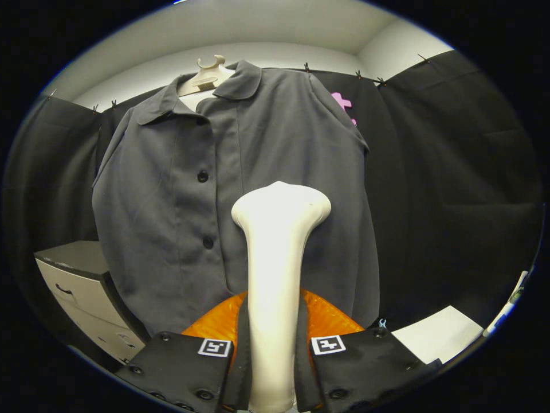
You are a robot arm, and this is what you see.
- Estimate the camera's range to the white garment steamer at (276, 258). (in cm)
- 12.1 cm or so.
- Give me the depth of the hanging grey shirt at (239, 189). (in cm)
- The camera is 22.6 cm from the hanging grey shirt at (239, 189).
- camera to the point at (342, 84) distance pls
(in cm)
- 86.1 cm from the camera.
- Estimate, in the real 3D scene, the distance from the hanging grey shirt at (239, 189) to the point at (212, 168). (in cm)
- Close to 4.7 cm.
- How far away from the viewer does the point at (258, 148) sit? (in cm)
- 23.2 cm, roughly.
